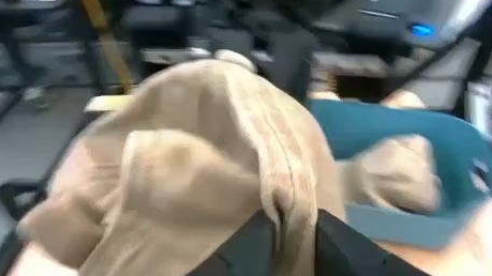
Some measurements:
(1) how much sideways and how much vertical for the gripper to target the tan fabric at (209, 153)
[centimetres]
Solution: left by 2.9; up by 1.7
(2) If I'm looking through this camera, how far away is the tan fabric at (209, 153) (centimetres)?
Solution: 12.4
